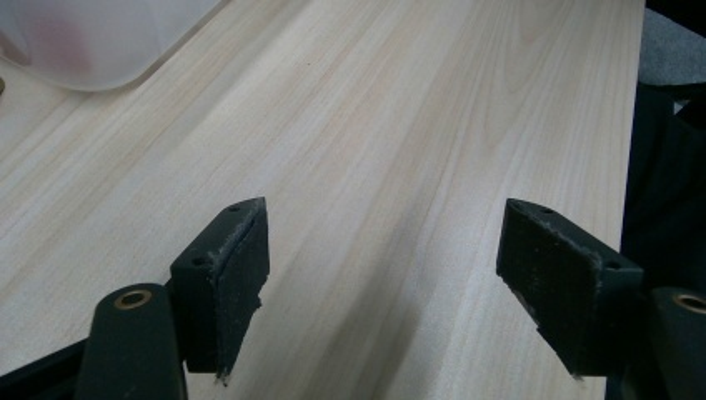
Going straight from the spot at pixel (563, 134) to the container located at (92, 42) covers 198 millimetres.
Seen from the camera, of the spot at pixel (563, 134) and the container located at (92, 42) the further one is the spot at pixel (563, 134).
The spot at pixel (473, 355) has a depth from the camera of 127 millimetres.
The scene depth at the spot at pixel (378, 197) is 144 millimetres.
Of the spot at pixel (541, 19) and the spot at pixel (508, 174), the more distant from the viewpoint is the spot at pixel (541, 19).
By my estimate, the spot at pixel (473, 354) is 127 millimetres from the camera.
The spot at pixel (325, 244) is at a depth of 132 millimetres.
